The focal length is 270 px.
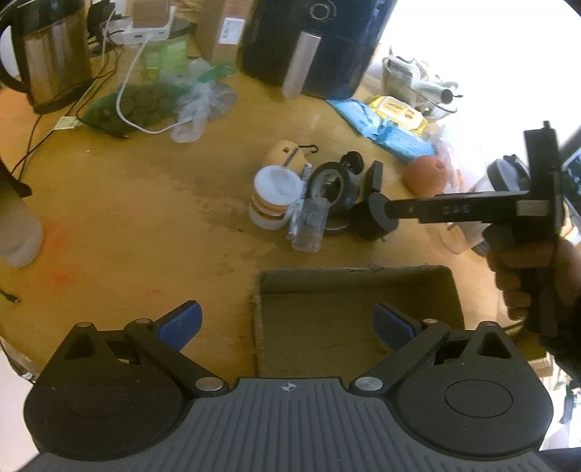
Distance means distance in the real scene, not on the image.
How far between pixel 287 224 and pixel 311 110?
27.1 centimetres

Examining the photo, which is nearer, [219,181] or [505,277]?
[505,277]

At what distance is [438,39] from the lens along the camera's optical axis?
1.689ft

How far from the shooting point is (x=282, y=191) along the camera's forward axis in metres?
0.29

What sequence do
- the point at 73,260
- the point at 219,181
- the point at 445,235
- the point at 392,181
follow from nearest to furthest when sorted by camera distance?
the point at 73,260
the point at 219,181
the point at 445,235
the point at 392,181

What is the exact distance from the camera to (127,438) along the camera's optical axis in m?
0.04

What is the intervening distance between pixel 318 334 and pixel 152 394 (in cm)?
24.9

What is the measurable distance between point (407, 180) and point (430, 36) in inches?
20.74

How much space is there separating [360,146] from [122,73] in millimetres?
518

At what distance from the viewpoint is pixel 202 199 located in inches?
12.78

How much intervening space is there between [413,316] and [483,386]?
30.3cm

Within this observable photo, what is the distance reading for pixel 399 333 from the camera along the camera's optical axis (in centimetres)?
10.6

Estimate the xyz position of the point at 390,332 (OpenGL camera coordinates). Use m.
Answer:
(0.047, -0.041, -0.114)

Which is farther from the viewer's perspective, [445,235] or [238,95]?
[238,95]

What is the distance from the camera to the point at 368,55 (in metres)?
0.42

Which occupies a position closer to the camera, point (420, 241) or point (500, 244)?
point (500, 244)

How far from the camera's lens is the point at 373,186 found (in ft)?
1.22

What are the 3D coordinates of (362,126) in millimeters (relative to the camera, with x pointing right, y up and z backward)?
(139, 220, -461)

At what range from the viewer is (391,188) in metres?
0.43

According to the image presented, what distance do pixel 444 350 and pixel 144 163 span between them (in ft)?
1.26

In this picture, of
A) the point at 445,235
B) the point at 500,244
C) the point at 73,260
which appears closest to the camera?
the point at 500,244

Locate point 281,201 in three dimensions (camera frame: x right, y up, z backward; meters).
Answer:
(-0.007, 0.043, -0.281)

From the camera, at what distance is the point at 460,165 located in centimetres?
42.6
